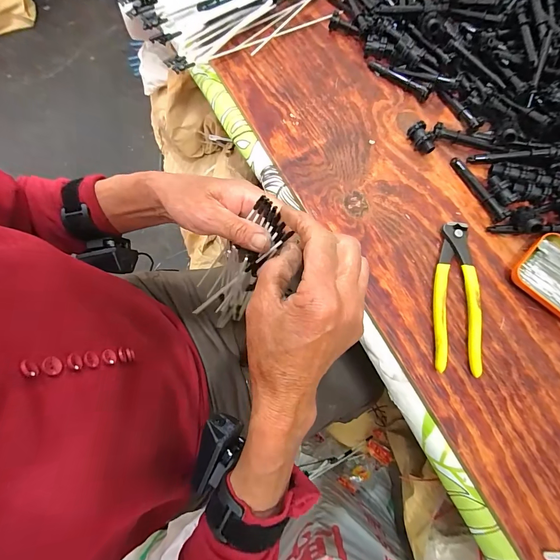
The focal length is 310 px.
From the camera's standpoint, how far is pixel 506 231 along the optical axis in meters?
0.364

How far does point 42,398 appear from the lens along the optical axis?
19.3cm

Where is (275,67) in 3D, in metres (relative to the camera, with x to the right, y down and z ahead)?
(-0.006, -0.300, 0.443)

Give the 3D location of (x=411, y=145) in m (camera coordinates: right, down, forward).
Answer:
(0.167, -0.172, 0.402)

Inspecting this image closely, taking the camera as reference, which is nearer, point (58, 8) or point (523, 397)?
point (523, 397)

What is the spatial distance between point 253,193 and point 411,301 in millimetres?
214

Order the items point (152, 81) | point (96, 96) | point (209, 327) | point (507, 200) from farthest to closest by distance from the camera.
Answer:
point (96, 96) → point (152, 81) → point (209, 327) → point (507, 200)

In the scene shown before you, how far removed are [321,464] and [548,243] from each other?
645mm

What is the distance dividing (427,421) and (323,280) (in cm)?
24.4

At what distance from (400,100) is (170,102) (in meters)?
0.547

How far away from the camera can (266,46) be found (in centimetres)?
44.6

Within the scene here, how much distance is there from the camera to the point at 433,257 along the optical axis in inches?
14.43

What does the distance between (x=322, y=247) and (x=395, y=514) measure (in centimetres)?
97.7

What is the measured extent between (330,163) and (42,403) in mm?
370

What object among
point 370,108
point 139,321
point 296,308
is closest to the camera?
point 296,308

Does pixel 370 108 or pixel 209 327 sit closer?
pixel 370 108

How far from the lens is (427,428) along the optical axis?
0.339m

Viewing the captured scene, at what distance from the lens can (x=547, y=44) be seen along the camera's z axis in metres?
0.375

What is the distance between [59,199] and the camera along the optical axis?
1.090ft

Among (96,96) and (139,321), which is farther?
(96,96)

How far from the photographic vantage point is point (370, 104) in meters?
0.426

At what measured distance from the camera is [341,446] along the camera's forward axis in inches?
31.51

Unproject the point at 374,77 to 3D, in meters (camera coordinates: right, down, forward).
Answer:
(0.130, -0.279, 0.434)
